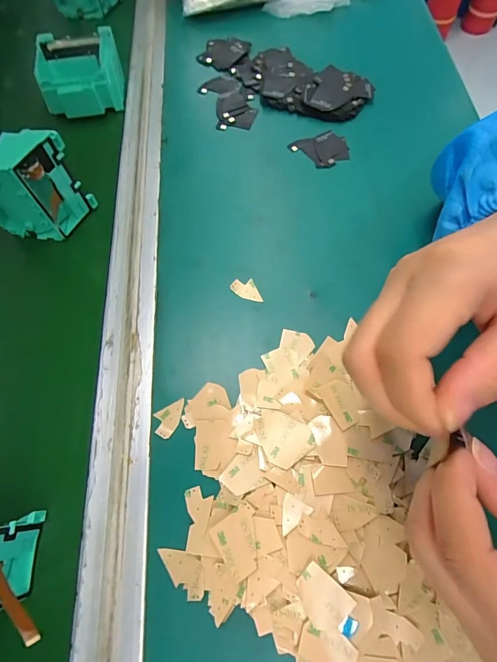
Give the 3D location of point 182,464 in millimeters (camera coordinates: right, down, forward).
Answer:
(-41, 83, 223)

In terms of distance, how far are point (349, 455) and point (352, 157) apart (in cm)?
25.7

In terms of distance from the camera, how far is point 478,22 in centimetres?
158.5

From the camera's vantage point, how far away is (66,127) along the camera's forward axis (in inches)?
14.22

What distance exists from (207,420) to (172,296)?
9.8cm

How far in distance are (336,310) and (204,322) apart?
9.7 cm

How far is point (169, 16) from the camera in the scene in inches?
16.05

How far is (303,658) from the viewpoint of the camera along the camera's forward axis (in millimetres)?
180

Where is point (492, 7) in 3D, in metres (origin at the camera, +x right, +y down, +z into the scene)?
(1.048, -1.388, 1.538)

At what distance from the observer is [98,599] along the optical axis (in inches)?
7.70

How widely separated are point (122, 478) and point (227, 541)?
0.075 metres

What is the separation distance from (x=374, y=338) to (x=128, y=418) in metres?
0.167

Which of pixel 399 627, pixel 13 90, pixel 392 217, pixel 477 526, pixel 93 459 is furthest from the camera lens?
pixel 13 90

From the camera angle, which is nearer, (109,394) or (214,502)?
(214,502)

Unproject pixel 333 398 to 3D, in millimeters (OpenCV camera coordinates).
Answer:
(54, 43, 226)

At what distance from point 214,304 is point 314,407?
0.104m

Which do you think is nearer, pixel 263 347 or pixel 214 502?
pixel 214 502

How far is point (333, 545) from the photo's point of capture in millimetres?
192

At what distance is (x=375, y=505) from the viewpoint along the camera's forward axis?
20.0 centimetres

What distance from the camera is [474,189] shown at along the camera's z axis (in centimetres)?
19.3

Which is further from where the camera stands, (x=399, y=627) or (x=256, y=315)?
(x=256, y=315)

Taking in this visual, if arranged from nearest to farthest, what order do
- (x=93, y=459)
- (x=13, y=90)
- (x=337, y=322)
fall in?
(x=93, y=459)
(x=337, y=322)
(x=13, y=90)

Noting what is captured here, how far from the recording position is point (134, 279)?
27.7cm
